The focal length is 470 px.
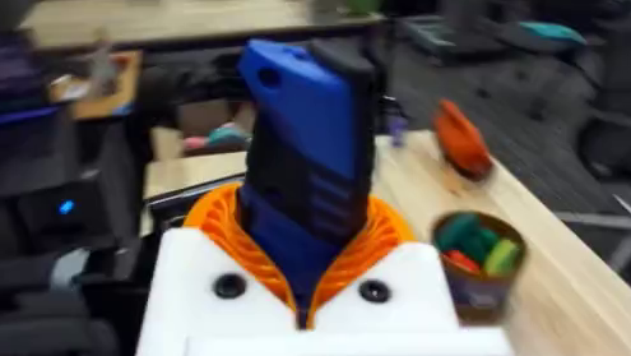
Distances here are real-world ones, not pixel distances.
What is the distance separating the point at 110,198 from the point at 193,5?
1.34 m

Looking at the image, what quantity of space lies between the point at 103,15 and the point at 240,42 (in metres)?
0.76

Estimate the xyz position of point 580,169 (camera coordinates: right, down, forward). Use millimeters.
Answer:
(1348, -48, 2451)

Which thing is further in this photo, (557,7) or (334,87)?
(557,7)

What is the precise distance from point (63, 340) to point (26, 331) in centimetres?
4.0

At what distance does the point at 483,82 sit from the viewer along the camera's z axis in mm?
3359

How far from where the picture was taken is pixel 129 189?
5.762ft

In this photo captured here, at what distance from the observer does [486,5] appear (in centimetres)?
378.6

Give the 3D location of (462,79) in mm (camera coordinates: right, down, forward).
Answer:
(1055, -713, 3401)

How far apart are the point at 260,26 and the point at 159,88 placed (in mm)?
793

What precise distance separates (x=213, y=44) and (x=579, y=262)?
172.8 cm

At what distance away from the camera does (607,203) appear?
2.22m

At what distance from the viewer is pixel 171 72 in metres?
2.80

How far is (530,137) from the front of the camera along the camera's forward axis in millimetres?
2720

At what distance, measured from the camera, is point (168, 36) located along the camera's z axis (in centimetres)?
200.8

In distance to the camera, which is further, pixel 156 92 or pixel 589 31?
pixel 589 31

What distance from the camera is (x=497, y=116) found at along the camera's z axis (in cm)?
292.8

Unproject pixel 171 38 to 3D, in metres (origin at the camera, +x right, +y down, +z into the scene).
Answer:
(-0.638, -0.616, 2.007)

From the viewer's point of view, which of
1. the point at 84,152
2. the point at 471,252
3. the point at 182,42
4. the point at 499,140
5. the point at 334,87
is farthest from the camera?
the point at 499,140

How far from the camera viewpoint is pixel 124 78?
162.2 cm

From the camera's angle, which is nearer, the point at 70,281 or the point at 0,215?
the point at 70,281

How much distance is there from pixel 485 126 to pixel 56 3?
8.362 feet

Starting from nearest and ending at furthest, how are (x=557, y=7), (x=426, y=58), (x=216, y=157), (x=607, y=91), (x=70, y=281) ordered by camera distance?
(x=70, y=281)
(x=216, y=157)
(x=607, y=91)
(x=557, y=7)
(x=426, y=58)
